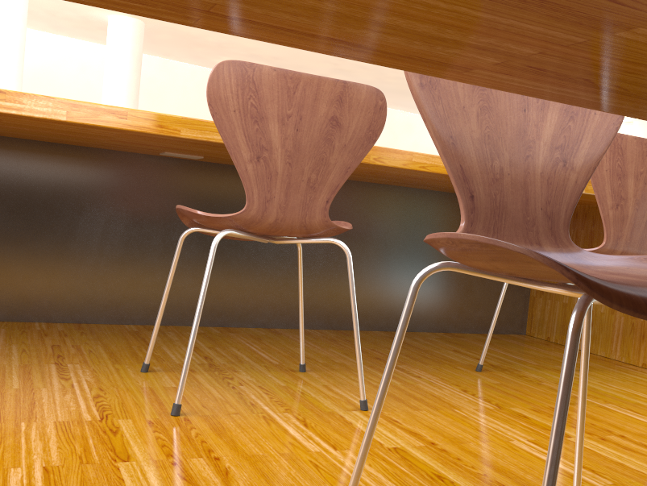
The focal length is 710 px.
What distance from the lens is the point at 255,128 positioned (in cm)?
142

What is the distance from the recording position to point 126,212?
2.32m

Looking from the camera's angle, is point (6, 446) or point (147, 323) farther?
point (147, 323)

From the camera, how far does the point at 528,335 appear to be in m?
2.98

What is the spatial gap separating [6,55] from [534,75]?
591 centimetres

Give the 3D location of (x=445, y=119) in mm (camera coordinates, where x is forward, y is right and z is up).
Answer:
(932, 159, 161)

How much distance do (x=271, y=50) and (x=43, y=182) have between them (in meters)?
7.64

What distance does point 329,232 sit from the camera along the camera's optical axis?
1.55 meters

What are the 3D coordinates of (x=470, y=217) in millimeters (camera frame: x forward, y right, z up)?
(940, 195, 34)

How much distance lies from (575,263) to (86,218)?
1.70 m

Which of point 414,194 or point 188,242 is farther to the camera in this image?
point 414,194

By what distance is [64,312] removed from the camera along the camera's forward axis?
7.43 feet

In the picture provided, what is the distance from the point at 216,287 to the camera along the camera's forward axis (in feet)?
8.05

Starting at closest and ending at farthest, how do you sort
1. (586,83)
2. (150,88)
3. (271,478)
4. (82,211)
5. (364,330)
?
(586,83), (271,478), (82,211), (364,330), (150,88)

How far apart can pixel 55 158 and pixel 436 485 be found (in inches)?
63.8

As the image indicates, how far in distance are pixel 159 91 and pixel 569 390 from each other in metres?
10.5

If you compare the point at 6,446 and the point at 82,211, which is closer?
the point at 6,446

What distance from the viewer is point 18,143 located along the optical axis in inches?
85.9

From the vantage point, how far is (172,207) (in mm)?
2375

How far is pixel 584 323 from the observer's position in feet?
3.44

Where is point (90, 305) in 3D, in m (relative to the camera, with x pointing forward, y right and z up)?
(2.30, -0.74, -0.20)

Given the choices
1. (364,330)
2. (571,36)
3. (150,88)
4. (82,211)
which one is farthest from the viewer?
(150,88)

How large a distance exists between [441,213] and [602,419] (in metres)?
1.27
